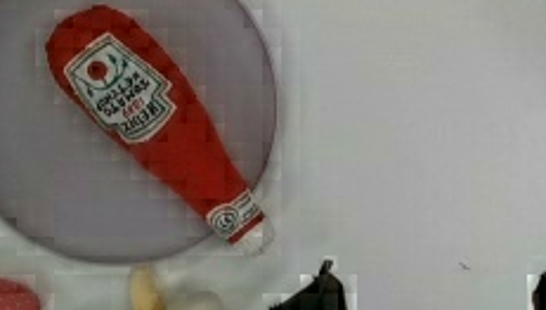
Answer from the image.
[request] Please tell me the depth of the surface at (471, 8) as seen from the camera. (in centimetres)
[reply] 55.3 cm
[request] Give a pixel on the ketchup, and its distance along the optical axis in centimetres. Not visible? Then just say 'none'.
[reply] (150, 126), 52.3 cm
[request] Guess how far the greyish-lilac plate at (27, 164) is from the lens. (in centimetres)
Not visible? Then just say 'none'.
[reply] 55.1 cm
[request] The surface at (15, 211) is how far from the camera in centimetres?
[reply] 55.7 cm
